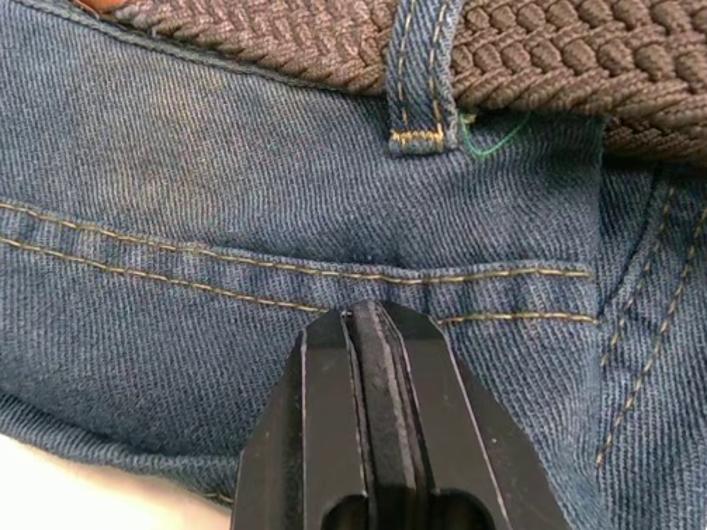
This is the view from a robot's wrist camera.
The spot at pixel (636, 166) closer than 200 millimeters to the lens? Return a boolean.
true

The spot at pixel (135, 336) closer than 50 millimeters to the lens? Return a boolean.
false

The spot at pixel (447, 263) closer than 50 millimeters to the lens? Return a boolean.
false

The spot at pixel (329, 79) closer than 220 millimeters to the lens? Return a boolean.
true

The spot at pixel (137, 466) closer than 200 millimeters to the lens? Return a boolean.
true

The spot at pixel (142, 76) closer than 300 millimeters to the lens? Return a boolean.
true

